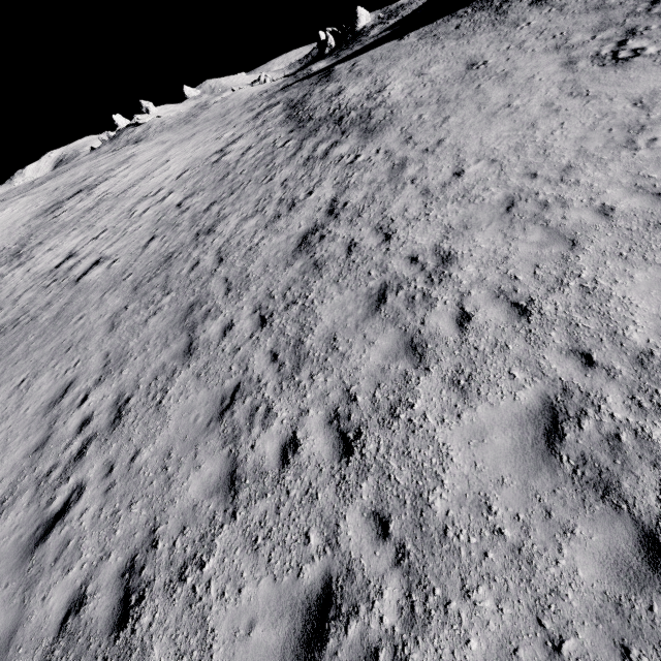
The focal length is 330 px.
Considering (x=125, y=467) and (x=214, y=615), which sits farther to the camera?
(x=125, y=467)

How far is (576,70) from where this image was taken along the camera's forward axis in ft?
38.8

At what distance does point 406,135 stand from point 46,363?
15065mm

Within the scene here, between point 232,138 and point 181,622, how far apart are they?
2392cm

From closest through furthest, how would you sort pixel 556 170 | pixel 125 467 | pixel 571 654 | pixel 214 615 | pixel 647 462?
pixel 571 654
pixel 647 462
pixel 214 615
pixel 125 467
pixel 556 170

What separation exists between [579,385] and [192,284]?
10.5 m

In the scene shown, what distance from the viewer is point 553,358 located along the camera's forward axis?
546 cm

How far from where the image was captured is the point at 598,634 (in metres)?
3.39

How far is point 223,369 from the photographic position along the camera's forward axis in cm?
784

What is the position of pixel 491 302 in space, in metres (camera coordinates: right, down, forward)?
(3.21, -0.57, 6.60)

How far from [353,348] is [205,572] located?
4505mm

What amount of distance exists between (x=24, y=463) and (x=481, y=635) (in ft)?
33.0

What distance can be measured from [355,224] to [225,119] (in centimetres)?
2560

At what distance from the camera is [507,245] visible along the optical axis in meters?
7.45

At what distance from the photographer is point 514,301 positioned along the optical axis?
6430 millimetres

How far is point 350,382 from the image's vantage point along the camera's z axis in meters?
6.43

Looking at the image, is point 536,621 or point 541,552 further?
point 541,552

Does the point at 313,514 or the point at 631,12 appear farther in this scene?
the point at 631,12

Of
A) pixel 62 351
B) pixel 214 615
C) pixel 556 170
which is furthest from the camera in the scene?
pixel 62 351

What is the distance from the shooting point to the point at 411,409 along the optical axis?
5664mm

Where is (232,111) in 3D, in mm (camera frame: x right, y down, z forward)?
(-9275, -20856, 31406)

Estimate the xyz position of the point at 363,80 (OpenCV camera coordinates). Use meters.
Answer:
(1.99, -15.35, 20.25)

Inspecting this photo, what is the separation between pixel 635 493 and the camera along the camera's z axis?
4027mm
